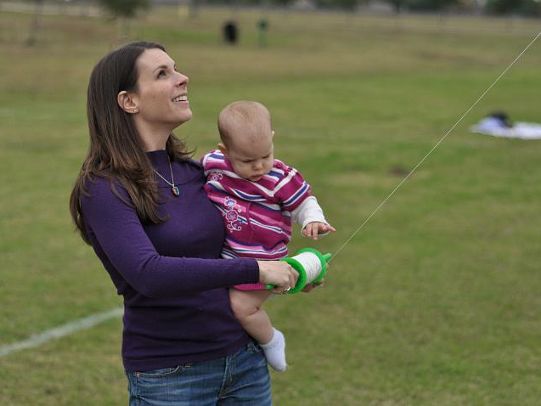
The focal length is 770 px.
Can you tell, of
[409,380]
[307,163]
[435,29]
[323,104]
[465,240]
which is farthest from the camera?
[435,29]

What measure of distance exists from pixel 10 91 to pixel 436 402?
17.4m

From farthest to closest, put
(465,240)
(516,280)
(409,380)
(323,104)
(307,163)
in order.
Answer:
1. (323,104)
2. (307,163)
3. (465,240)
4. (516,280)
5. (409,380)

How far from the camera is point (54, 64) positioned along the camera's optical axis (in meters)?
25.3

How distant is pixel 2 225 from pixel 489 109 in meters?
12.3

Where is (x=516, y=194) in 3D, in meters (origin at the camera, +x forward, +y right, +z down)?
(9.66, 3.08, -0.10)

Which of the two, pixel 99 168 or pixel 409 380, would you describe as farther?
pixel 409 380

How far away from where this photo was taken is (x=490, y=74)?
27.4 metres

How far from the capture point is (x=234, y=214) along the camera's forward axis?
2.55 m

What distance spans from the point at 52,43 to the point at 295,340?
2892cm

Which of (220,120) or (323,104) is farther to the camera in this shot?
(323,104)

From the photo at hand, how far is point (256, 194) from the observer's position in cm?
259

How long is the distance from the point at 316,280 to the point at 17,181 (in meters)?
8.26

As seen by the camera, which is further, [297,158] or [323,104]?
[323,104]

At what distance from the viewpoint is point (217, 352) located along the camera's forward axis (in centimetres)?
252

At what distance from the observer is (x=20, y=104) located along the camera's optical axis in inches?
700

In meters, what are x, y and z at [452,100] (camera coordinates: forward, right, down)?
(19.47, 4.58, -2.58)

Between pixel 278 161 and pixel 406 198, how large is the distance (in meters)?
6.99

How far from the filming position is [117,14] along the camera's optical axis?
2879 centimetres

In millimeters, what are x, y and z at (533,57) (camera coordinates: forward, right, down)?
(34433, 11711, -6480)

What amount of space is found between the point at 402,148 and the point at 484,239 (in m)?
5.14

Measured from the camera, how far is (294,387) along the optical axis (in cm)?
470

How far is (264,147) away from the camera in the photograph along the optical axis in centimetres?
251
